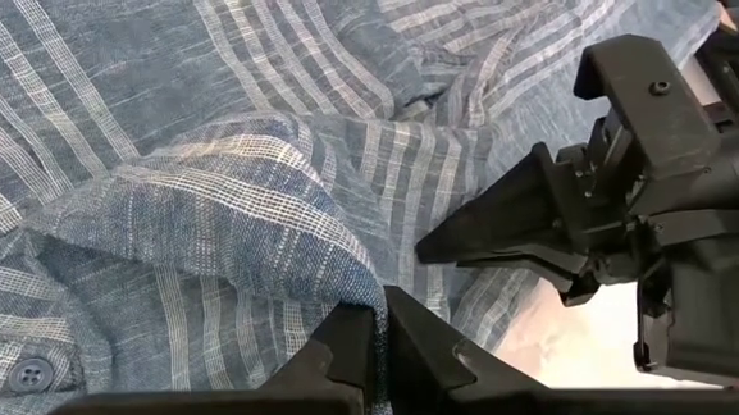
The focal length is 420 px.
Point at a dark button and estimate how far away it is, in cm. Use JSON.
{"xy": [30, 375], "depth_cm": 14.7}
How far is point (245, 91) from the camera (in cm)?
20.8
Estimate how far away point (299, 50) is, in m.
0.225
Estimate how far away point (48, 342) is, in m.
0.150
